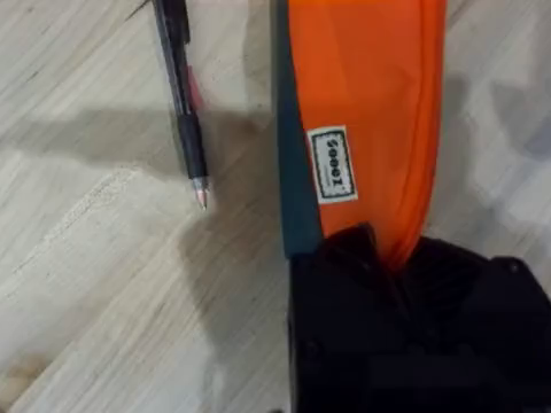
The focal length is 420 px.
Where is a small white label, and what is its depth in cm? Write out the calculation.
Location: (326, 138)
Edge pixels: (325, 128), (338, 201)
Apparent size = √((338 − 325)² + (201 − 128)²) = 74 px
Actual size ≈ 3.4 cm
Distance = focal length × actual size ÷ apparent size = 420 × 3.4 ÷ 74 = 19.3 cm
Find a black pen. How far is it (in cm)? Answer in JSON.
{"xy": [181, 86], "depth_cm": 22.1}
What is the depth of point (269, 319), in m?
0.246
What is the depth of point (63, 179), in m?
0.215
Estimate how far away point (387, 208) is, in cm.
17.4
